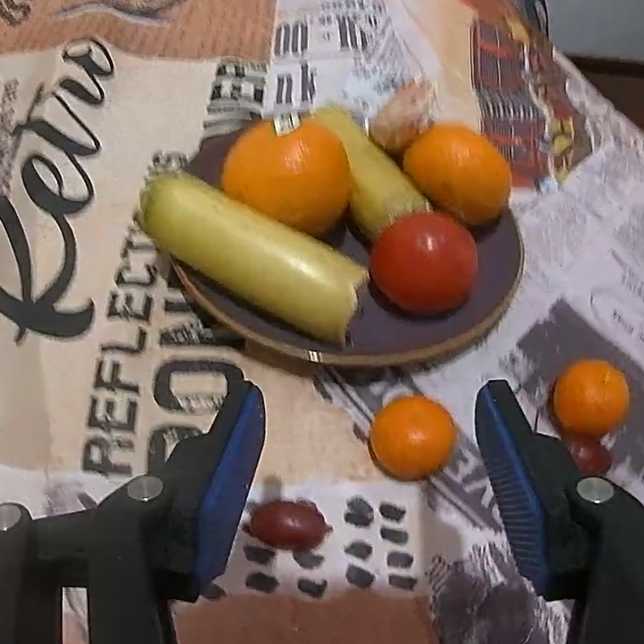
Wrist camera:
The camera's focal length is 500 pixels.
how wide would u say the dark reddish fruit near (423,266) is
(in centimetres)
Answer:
about 5.0 cm
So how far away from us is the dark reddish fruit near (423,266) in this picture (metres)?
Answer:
about 0.222 m
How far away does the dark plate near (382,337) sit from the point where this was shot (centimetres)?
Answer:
about 22.3 cm
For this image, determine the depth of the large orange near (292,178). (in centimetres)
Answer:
about 22.4 cm
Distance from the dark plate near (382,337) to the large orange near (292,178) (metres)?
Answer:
about 0.082 m
